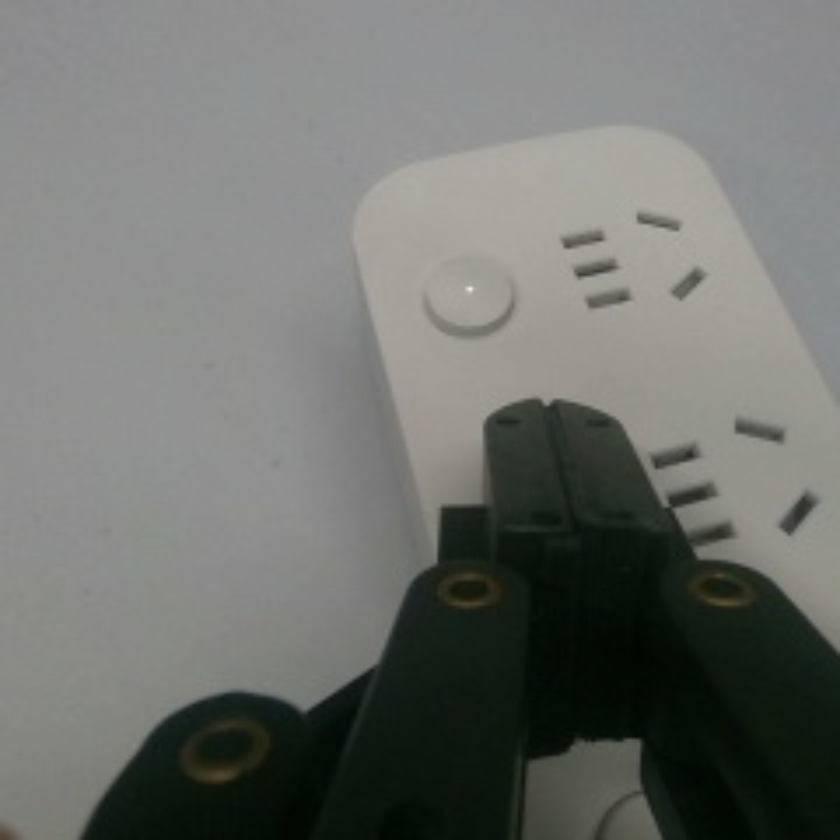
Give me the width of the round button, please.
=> approximately 1.5 cm
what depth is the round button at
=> approximately 13.2 cm
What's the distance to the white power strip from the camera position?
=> approximately 13.3 cm
